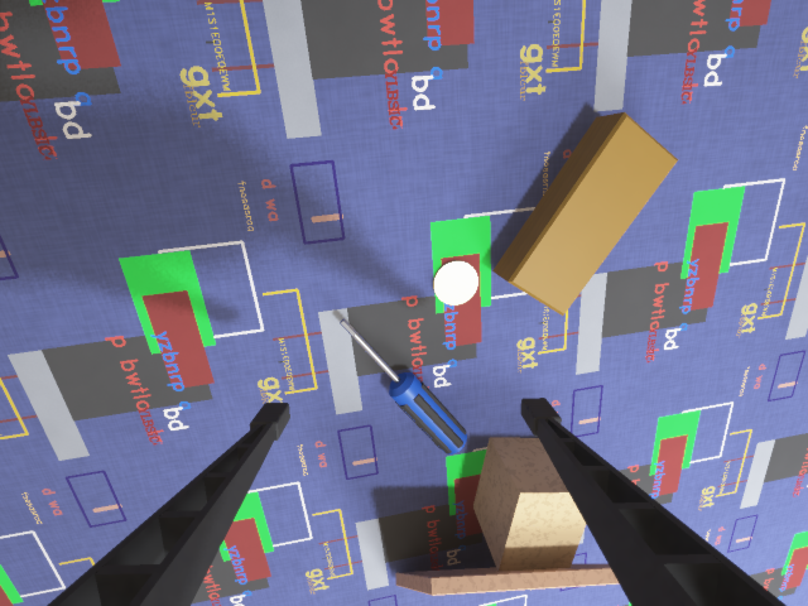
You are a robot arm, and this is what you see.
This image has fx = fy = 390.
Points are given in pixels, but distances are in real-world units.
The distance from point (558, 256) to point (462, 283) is 5.0 centimeters.
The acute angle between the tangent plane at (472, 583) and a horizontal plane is 52 degrees.
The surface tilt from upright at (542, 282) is 90 degrees.
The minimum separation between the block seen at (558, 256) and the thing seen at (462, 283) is 0.9 centimeters.
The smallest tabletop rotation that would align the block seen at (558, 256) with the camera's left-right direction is 58 degrees.
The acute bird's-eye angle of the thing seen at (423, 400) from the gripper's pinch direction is 53 degrees.
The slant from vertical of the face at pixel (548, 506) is 90 degrees.
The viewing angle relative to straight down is 21 degrees.
